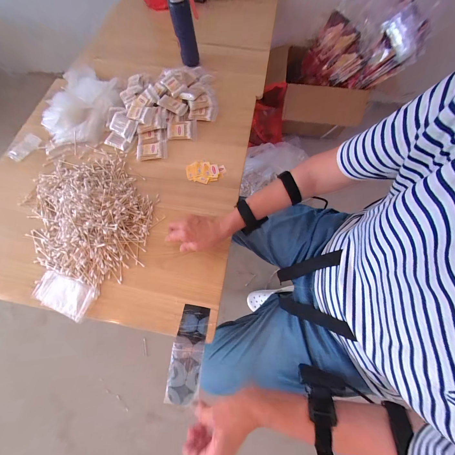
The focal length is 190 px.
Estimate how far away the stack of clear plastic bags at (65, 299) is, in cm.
44.7
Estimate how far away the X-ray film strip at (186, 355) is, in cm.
40.1
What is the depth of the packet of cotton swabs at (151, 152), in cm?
59.1
